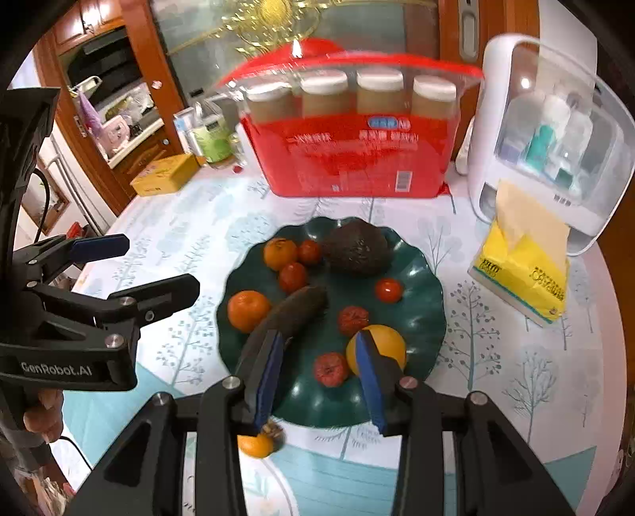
To get to the avocado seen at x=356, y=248, must the small orange seen at x=248, y=307 move right or left in the picture? Right
Does the avocado have a width smaller than 0.13m? Return a boolean. True
In the image, to move the avocado to the dark green leaf-shaped plate seen at x=303, y=402, is the direction down or up? Down
With the dark green leaf-shaped plate seen at x=303, y=402 as the fixed target, is the small orange seen at x=248, y=307 moved down or up in the image? Down
